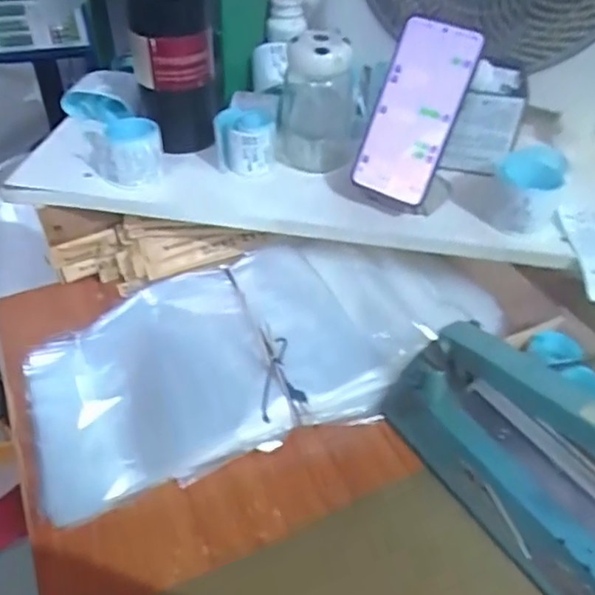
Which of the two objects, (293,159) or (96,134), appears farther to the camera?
(293,159)

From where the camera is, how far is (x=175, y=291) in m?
0.587

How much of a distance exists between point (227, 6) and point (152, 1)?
0.394ft

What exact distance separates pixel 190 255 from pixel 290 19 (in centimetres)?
31.7

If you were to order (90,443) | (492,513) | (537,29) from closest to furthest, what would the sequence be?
(492,513) < (90,443) < (537,29)

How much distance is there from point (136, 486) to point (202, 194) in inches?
11.03

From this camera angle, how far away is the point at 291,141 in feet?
2.145

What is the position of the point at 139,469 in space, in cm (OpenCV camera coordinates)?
(-13.2, 14.3, 48.8)

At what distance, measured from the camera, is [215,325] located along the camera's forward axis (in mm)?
557

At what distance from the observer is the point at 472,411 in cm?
47.3

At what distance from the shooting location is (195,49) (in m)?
0.570

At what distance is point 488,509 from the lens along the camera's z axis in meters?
0.462

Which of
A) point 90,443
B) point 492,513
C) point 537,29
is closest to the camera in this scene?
point 492,513

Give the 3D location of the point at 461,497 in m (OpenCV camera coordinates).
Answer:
(0.135, 0.165, 0.482)

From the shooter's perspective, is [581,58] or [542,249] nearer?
[542,249]

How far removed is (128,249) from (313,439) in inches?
11.36

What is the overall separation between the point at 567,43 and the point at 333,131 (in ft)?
0.859

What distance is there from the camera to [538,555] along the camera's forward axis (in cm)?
43.0

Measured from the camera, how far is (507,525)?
0.448 m

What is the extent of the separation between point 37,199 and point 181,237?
0.150m

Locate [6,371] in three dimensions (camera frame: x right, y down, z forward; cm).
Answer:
(-29.3, 7.5, 58.7)

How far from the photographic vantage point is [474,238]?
55.3 cm

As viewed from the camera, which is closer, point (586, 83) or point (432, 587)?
point (432, 587)
